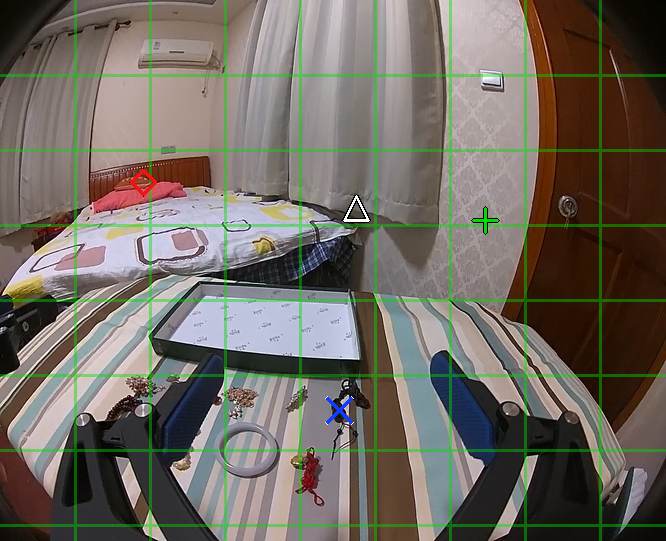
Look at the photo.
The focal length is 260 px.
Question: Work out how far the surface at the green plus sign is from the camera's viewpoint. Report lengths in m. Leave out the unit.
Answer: 0.736

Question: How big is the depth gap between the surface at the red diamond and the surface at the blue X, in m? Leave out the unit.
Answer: 1.456

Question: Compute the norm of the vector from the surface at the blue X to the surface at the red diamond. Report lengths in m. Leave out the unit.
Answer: 2.473

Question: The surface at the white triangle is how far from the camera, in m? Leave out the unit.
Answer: 1.066

